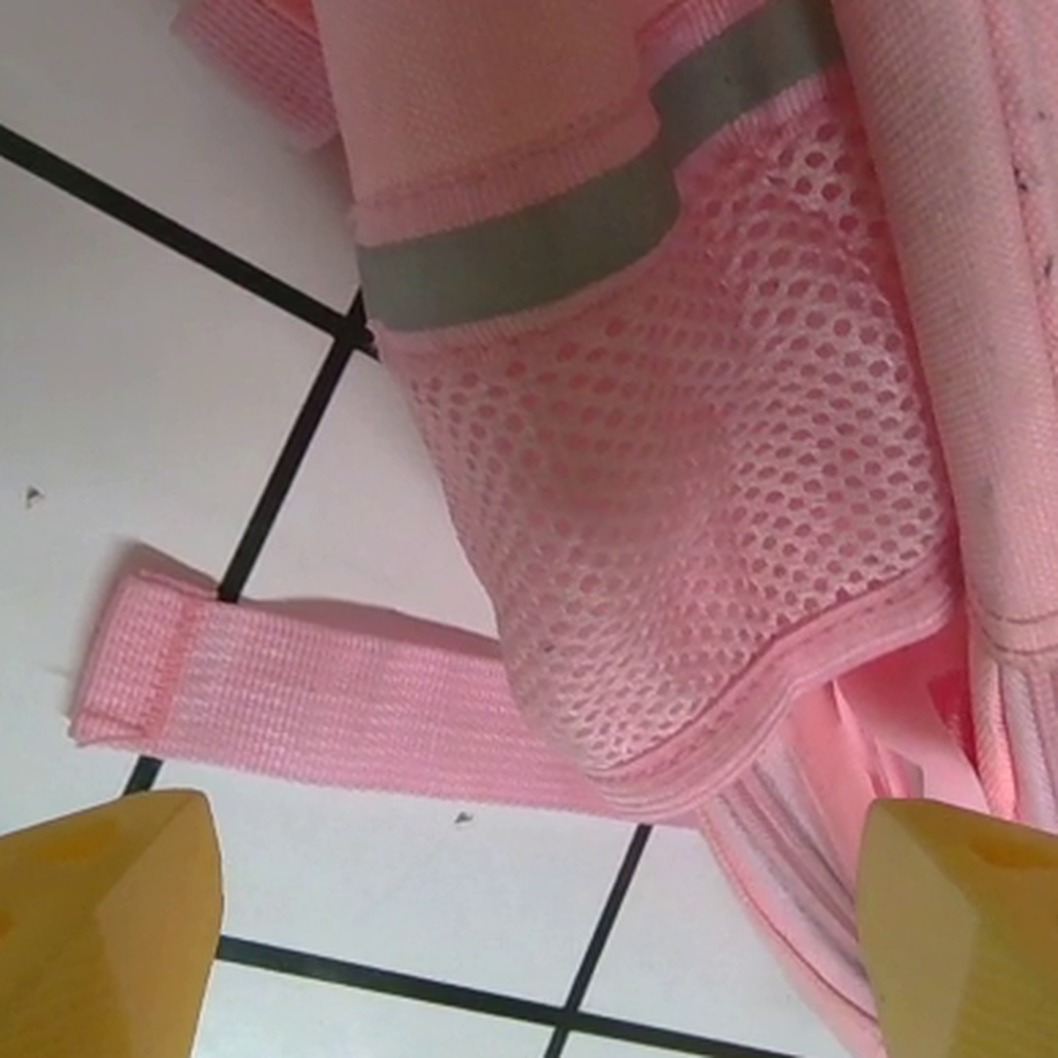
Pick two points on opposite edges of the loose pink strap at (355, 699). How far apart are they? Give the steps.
Actual size ≈ 3.0 cm
Edge pixels: (340, 786), (371, 611)
Size in the image = √((371 - 340)² + (786 - 611)²) = 178 px
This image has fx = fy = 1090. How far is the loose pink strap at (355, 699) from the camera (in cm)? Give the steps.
Distance = focal length × actual size / size in the image = 1090 × 3.0 / 178 = 18.4 cm
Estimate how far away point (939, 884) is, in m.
0.078
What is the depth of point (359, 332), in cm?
18.1
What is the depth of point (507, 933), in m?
0.206
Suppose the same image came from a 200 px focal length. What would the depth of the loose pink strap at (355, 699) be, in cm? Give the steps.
Distance = focal length × actual size / size in the image = 200 × 3.0 / 178 = 3.4 cm
